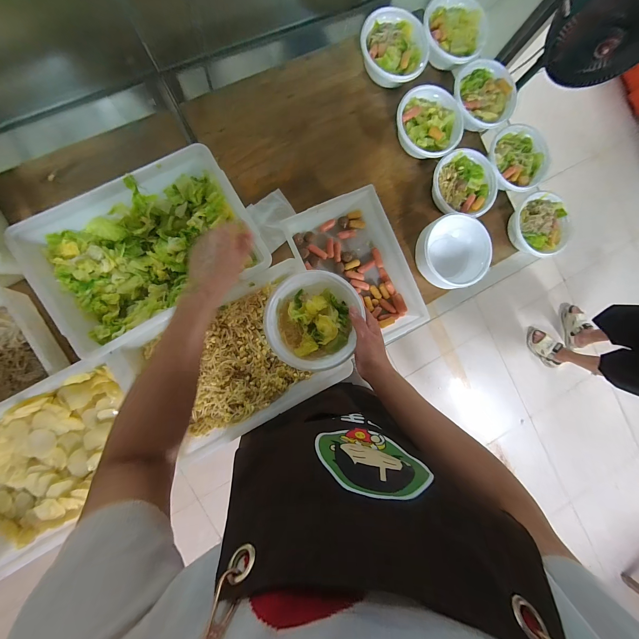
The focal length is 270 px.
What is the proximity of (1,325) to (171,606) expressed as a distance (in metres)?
0.75

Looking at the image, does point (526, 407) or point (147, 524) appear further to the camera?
point (526, 407)

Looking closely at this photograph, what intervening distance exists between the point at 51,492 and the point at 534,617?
767 millimetres

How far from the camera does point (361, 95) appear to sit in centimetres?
72.3

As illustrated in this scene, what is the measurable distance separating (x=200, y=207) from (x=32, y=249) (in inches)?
13.56

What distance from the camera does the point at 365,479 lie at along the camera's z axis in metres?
0.24

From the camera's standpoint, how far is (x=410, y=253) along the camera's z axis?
740 millimetres

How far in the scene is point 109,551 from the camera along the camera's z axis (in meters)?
0.20

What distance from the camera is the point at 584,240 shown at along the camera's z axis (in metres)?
1.61

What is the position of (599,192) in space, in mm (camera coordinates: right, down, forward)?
(1720, -782, 1677)

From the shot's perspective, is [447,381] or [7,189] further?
[447,381]

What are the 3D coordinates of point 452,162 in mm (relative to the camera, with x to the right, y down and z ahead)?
(339, -399, 693)

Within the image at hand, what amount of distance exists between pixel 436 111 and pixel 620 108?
5.176 ft

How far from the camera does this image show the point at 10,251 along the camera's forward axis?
1.735 ft

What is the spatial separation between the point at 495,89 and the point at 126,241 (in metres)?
0.97

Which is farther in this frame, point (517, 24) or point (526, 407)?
point (526, 407)

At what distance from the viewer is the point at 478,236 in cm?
67.3

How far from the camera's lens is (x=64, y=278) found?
558 mm

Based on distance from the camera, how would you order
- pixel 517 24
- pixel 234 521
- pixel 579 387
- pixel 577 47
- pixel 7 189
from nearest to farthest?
1. pixel 234 521
2. pixel 7 189
3. pixel 577 47
4. pixel 517 24
5. pixel 579 387

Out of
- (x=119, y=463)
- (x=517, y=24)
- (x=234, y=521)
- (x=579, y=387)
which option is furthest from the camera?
(x=579, y=387)

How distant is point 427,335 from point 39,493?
64.73 inches

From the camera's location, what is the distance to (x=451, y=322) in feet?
5.32

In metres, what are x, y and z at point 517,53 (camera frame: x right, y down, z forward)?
(0.931, -1.253, 1.286)
